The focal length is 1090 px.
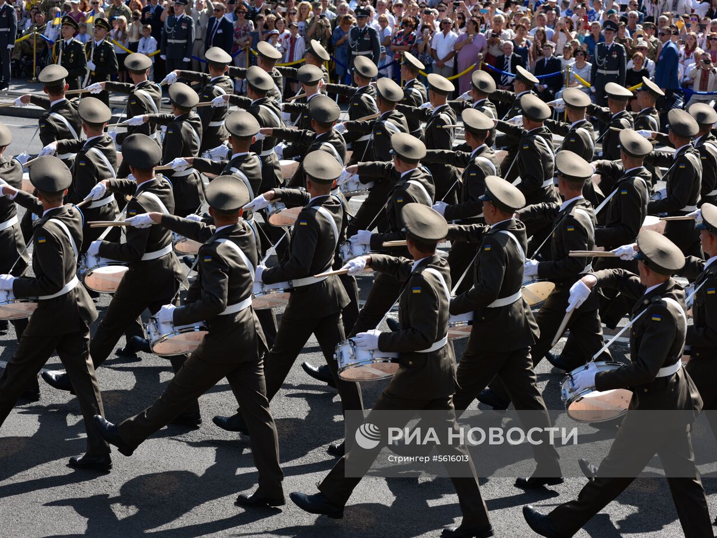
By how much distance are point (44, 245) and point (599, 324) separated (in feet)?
12.6

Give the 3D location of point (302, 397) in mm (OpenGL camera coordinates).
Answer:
(-410, -933, -7960)

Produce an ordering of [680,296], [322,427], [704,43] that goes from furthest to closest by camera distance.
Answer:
1. [704,43]
2. [322,427]
3. [680,296]

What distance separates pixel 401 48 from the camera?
18354mm

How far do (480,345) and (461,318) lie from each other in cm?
21

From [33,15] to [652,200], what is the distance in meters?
14.4

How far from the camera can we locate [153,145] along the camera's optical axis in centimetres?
778

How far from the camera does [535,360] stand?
304 inches

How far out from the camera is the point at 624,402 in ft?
20.5

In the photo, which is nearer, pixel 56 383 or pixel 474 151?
pixel 56 383

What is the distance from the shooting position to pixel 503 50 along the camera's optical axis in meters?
17.5

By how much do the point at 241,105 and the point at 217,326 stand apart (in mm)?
5481

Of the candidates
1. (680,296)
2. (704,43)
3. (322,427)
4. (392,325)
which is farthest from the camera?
(704,43)

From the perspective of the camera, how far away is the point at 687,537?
5.75 m

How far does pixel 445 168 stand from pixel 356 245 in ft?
7.57

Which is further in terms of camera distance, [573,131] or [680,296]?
[573,131]

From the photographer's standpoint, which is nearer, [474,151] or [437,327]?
[437,327]

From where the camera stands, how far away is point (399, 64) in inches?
731

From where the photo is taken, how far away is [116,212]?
9.13m

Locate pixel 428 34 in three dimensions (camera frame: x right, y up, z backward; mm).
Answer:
(1162, 3894, -18157)

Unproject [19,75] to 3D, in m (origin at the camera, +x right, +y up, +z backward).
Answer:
(-6.54, 3.72, -21.00)

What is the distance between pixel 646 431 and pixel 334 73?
13.8 metres

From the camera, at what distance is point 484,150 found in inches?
372
